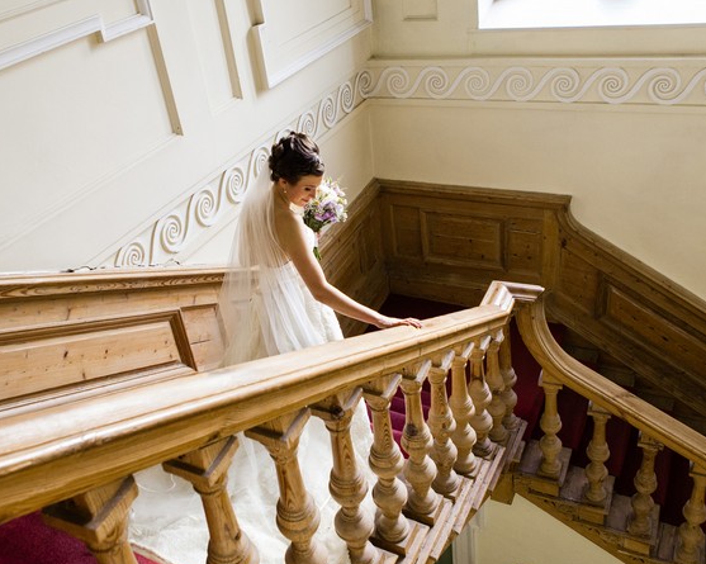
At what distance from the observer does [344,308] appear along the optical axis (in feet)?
9.21

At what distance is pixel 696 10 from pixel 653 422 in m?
2.52

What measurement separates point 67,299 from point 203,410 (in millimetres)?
1655

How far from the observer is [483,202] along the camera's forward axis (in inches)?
196

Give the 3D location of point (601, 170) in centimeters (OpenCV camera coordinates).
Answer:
(162, -73, 450)

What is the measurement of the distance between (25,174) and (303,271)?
1086 mm

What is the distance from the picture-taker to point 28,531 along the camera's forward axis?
5.28 ft

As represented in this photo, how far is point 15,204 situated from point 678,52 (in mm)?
3601

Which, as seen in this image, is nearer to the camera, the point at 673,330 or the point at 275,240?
the point at 275,240

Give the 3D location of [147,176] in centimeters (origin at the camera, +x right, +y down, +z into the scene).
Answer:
(-88, -45, 295)

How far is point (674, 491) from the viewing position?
4114 millimetres

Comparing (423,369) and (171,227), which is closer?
(423,369)

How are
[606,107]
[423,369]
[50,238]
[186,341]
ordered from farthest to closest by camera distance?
[606,107] > [186,341] > [50,238] > [423,369]

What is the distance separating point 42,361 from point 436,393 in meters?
1.30

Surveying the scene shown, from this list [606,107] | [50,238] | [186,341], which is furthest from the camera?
[606,107]

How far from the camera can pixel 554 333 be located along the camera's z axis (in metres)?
4.99

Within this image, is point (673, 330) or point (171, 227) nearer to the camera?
point (171, 227)

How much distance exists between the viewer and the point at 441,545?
2.24 m

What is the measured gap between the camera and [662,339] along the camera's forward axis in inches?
183

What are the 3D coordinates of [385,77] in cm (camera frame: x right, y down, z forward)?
(23, -142, 482)

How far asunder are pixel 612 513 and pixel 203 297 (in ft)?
7.73

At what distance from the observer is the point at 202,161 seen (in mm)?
3271

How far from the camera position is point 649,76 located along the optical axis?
13.4 feet
